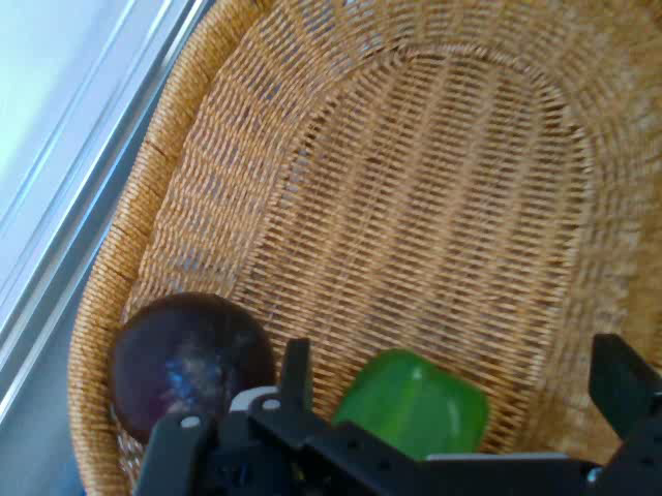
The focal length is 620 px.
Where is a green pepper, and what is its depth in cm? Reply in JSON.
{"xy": [414, 404], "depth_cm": 26.3}
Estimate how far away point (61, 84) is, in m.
0.443
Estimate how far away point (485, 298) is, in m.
0.324
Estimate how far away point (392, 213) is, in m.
0.350
